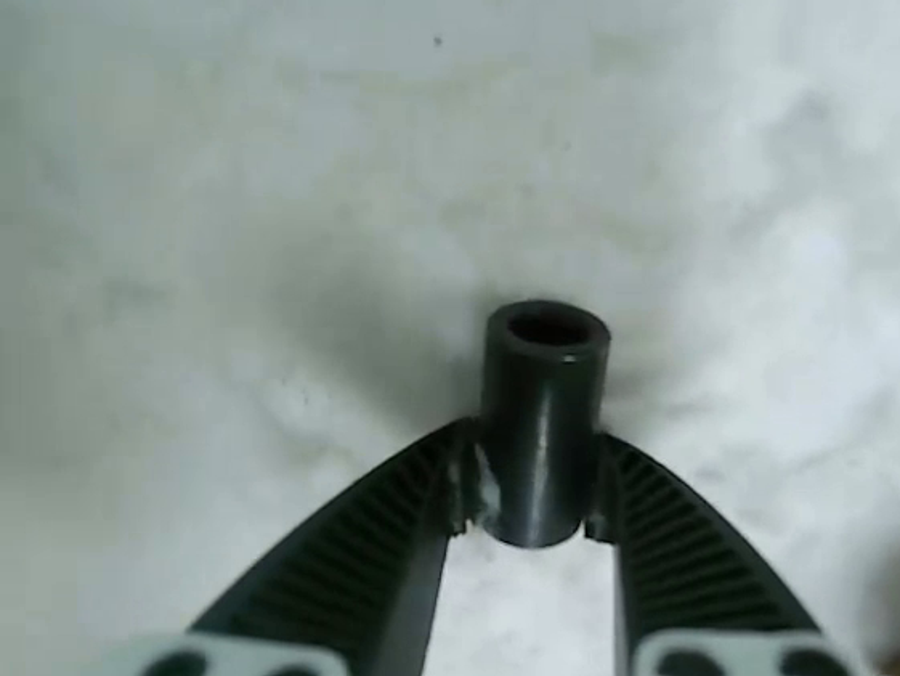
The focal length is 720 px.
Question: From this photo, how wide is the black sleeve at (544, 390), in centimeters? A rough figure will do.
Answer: 2 centimeters

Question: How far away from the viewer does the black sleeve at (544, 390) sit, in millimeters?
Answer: 97 millimeters

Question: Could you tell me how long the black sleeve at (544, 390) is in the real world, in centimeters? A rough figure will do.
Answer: 4 centimeters

